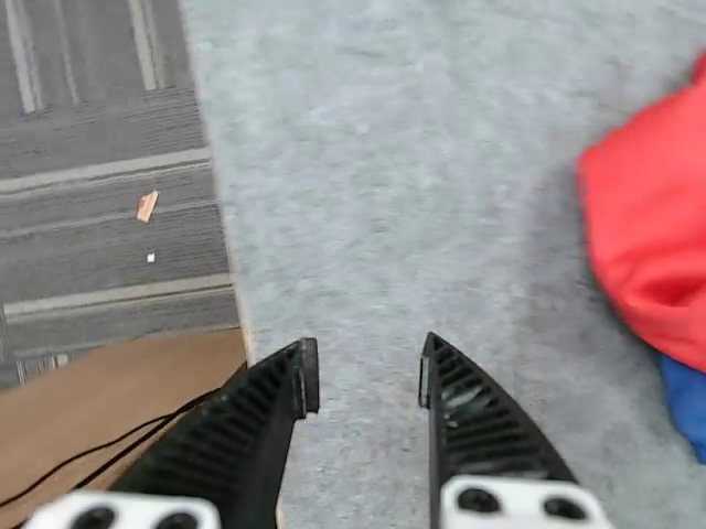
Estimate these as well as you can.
Identify the one closer to the camera: the red shirt seen at (651, 243) or the surface at (107, 287). Reply in plain English. -> The red shirt seen at (651, 243) is closer to the camera.
What's the straight distance from the red shirt seen at (651, 243) over to the surface at (107, 287) (centimeters)? Roughly is fine. Reply in plain English. -> Roughly 103 centimetres in a straight line.
how far away is the surface at (699, 381) from the surface at (637, 487)
Give it in centimeters. Roughly is fine. Reply in plain English. -> It comes to 6 centimetres.
Can you tell how far the surface at (699, 381) is from the camera (centimeters)? Roughly is fine. Reply in plain English. -> 20 centimetres.
Could you tell me how far apart the surface at (544, 316) and the surface at (412, 319) really are (centimeters)? Roughly is fine. Reply in plain English. -> Around 6 centimetres, point to point.
Now find how far the surface at (345, 33) is from the surface at (38, 65). Give it in centimeters. Roughly is fine. Reply in plain English. -> My estimate is 101 centimetres.
I'm trying to figure out if the surface at (38, 65) or the surface at (544, 316) is closer to the camera. Which? Reply in plain English. -> Going with the surface at (544, 316).
Tell me if the surface at (412, 319) is nearer to the camera than 10 centimetres. True or false? -> false
